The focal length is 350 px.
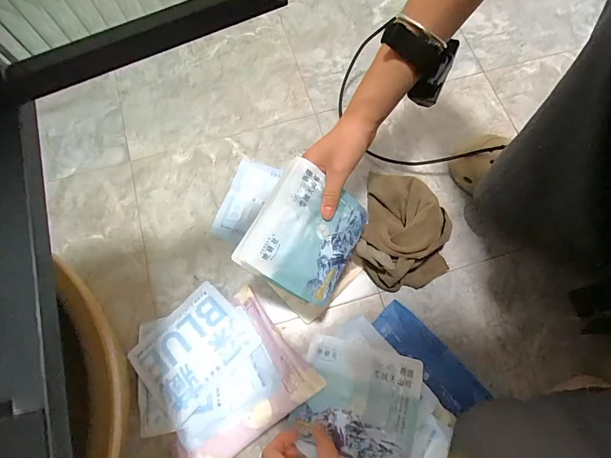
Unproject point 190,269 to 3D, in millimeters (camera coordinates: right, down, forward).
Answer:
(-161, 57, 489)

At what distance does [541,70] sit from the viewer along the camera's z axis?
596 millimetres

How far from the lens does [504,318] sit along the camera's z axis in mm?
471

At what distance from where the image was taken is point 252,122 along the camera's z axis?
0.564 meters

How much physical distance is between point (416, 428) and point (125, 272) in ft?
1.363

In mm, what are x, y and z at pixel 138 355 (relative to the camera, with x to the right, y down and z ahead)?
(-206, 157, 435)

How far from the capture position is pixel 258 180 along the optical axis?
20.61 inches

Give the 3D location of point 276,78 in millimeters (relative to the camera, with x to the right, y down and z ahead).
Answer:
(-48, -253, 587)

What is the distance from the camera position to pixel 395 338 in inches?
17.42

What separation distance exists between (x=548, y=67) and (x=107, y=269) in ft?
2.540

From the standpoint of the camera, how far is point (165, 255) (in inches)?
19.65

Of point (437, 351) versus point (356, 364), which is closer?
point (356, 364)

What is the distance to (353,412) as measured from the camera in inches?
15.03

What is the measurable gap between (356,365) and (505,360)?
0.205 meters

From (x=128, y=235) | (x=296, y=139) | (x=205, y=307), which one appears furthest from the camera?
(x=296, y=139)

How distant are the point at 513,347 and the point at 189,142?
0.548 metres

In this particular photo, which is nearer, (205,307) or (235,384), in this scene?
(235,384)

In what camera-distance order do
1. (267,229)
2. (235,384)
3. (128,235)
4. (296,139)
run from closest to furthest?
(267,229)
(235,384)
(128,235)
(296,139)

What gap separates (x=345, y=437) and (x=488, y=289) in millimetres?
274

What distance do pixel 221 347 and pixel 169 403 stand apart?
8.3 centimetres

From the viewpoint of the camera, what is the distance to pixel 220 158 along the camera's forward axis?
54.4 centimetres

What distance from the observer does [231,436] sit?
395mm

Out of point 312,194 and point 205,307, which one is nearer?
point 312,194
